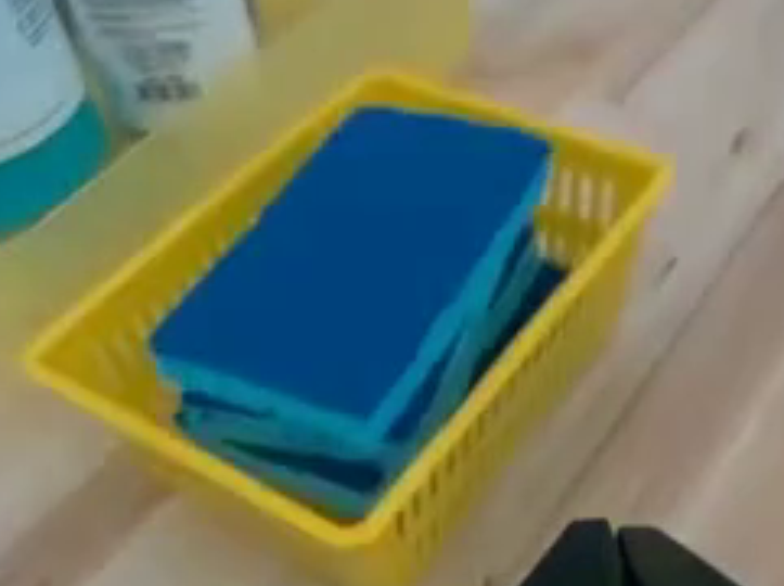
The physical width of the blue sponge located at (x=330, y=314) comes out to 0.07 m.
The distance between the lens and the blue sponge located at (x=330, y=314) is 0.26 m.
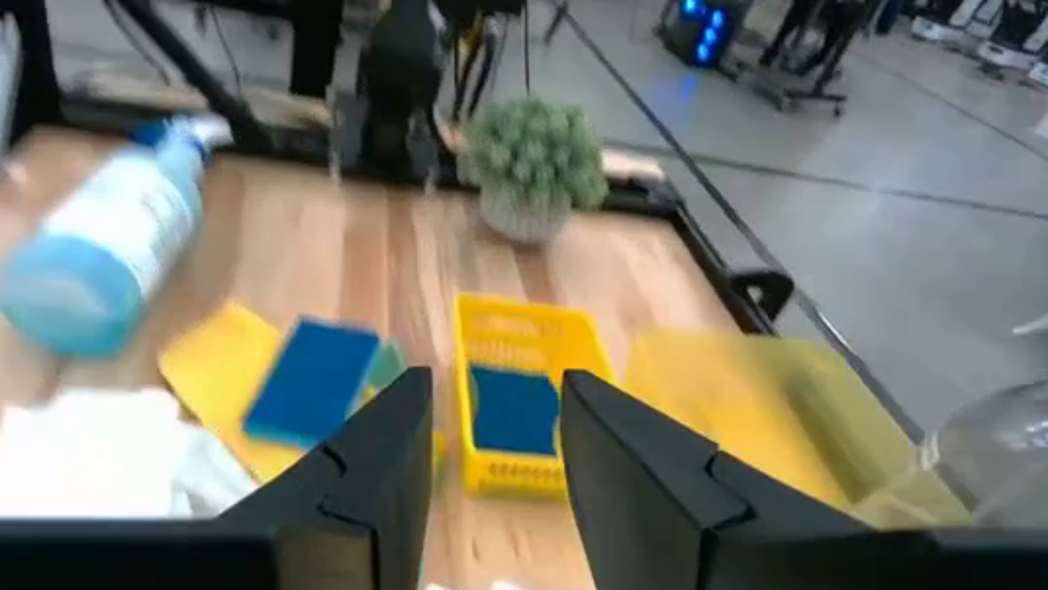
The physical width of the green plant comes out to 0.14 m.
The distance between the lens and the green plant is 0.60 m.
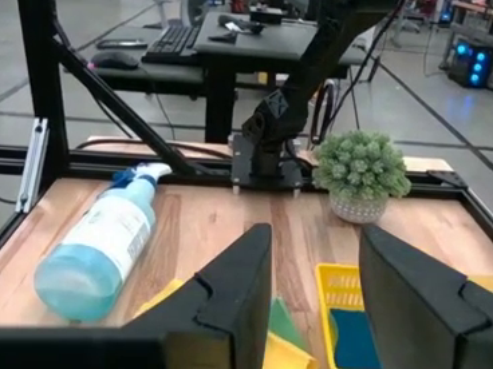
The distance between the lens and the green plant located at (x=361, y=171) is 0.64 m.
